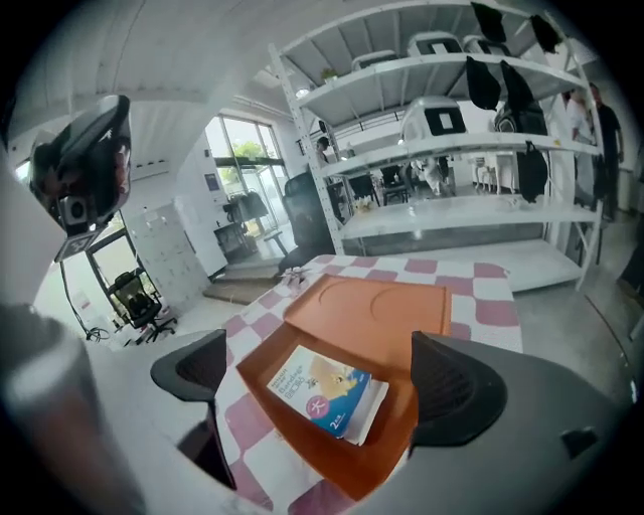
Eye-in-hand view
At which pixel can you see any package, and how far away, in cm?
<327, 395>, 15.4 cm
closest to cam between the surface at <199, 221> and the surface at <398, 360>?
the surface at <398, 360>
Farther one, the surface at <405, 215> or the surface at <209, 243>?
the surface at <209, 243>
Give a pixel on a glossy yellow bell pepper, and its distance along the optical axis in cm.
I don't see any glossy yellow bell pepper in this image.
